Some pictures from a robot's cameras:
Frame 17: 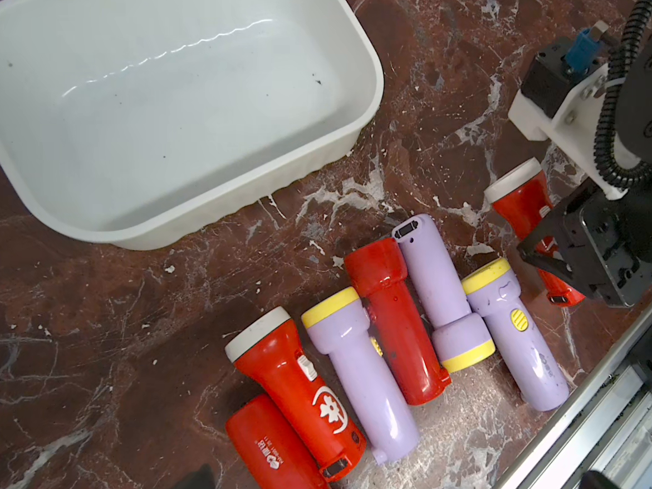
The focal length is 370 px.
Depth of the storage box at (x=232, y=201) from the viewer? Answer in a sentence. That's 0.285 metres.
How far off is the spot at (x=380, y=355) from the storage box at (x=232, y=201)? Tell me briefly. Around 0.150 metres.
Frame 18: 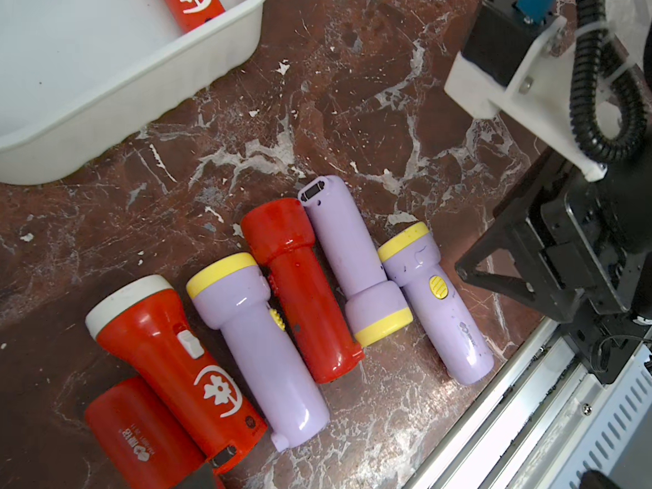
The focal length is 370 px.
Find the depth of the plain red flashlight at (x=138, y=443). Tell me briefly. About 0.219 metres.
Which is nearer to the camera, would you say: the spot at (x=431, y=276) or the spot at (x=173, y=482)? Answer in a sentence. The nearer one is the spot at (x=173, y=482).
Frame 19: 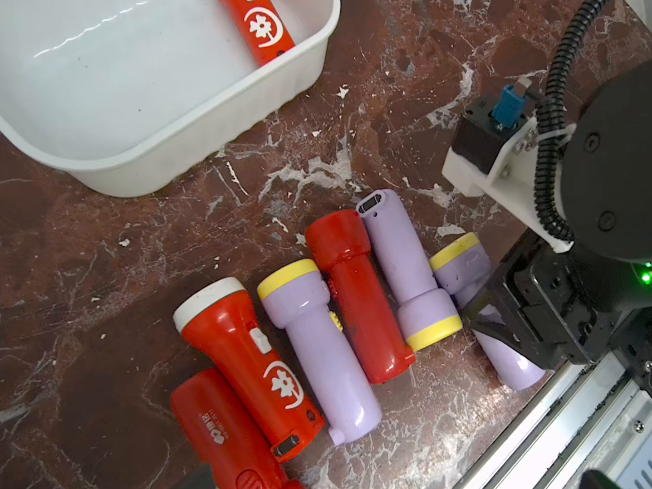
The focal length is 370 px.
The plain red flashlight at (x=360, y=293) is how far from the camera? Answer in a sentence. The plain red flashlight at (x=360, y=293) sits about 0.271 metres away.
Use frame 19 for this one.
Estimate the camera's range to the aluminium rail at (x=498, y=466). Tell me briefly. 0.268 metres.
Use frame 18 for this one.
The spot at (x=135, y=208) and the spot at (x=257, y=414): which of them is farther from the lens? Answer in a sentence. The spot at (x=135, y=208) sits farther back.
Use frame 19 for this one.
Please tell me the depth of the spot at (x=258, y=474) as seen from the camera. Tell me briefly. Looks like 0.229 metres.
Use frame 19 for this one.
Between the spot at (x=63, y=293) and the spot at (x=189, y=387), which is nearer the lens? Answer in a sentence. The spot at (x=189, y=387) is closer.
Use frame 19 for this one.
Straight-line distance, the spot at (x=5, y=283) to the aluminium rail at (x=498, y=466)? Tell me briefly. Just about 0.378 metres.
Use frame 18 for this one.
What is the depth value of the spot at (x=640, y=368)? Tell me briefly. Roughly 0.312 metres.
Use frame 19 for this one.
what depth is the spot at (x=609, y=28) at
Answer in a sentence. The spot at (x=609, y=28) sits about 0.430 metres away.
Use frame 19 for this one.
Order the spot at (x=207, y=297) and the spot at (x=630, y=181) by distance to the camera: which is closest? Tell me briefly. Looks like the spot at (x=630, y=181).
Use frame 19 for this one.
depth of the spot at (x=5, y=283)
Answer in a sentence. I'd say 0.296 metres.
